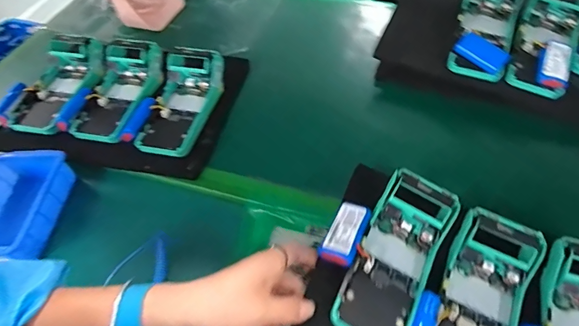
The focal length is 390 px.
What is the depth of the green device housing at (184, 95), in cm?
56.8
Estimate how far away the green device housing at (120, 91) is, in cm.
58.4
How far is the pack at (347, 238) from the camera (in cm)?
40.5
